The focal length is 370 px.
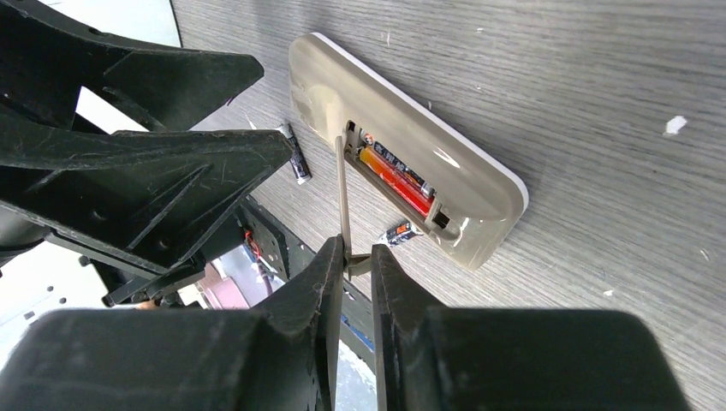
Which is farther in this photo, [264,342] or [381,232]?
[381,232]

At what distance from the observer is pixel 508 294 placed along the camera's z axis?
0.548 ft

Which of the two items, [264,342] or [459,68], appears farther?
[459,68]

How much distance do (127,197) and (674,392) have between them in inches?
6.78

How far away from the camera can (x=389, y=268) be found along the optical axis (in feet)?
0.36

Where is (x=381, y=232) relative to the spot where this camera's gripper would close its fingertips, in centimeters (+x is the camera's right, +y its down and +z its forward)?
(1.3, -0.1, 7.7)

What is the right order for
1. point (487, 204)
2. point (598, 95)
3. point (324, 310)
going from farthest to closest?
point (487, 204), point (598, 95), point (324, 310)

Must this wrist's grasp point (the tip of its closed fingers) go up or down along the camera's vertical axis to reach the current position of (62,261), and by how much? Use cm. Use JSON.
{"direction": "down", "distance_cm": 3.5}

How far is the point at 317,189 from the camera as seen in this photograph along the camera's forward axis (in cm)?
26.8

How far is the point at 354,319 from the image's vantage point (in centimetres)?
33.0

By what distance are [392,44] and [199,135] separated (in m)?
0.09

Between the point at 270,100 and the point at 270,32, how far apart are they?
5.0 cm

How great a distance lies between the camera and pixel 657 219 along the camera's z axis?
10.5 cm

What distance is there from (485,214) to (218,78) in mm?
168

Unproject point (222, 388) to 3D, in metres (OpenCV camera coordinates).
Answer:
(-0.012, 0.015, 0.031)

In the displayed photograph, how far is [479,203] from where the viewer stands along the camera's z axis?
128 mm

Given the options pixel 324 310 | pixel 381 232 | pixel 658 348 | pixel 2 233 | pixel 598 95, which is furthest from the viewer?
pixel 381 232

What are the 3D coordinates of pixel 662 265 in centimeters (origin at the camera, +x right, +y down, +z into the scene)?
(8.9, 1.8, 11.0)

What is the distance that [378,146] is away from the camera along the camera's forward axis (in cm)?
15.6

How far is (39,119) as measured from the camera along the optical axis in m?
0.16

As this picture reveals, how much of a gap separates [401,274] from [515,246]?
69mm

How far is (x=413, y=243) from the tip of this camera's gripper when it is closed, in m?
0.06

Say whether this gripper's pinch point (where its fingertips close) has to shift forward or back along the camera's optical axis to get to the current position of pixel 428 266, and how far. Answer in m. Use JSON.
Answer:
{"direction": "forward", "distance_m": 0.055}

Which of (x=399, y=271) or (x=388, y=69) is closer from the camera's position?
(x=399, y=271)

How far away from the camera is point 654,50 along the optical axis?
8.9cm

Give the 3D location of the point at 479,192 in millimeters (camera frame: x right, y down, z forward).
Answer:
(39, -5, 127)

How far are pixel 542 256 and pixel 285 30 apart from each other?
175 millimetres
